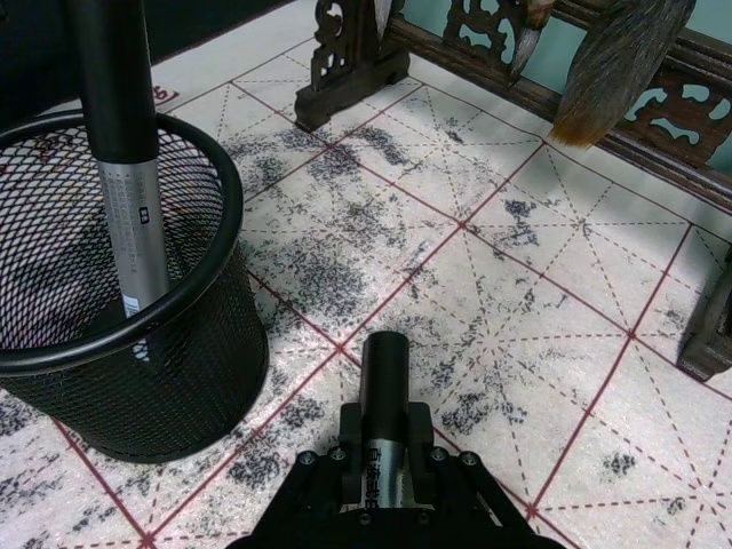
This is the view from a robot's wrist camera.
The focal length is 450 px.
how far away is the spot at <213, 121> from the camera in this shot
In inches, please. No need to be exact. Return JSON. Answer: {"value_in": 11}
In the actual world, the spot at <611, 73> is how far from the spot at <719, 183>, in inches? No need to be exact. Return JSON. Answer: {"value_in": 3}
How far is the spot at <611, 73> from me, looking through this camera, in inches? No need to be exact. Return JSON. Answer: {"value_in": 7}
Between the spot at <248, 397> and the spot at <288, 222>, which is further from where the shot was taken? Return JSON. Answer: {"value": "spot at <288, 222>"}
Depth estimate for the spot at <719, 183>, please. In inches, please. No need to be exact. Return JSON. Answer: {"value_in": 8}
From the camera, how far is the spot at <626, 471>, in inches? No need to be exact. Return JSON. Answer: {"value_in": 7}
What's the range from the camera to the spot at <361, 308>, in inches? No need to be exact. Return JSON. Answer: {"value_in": 8}
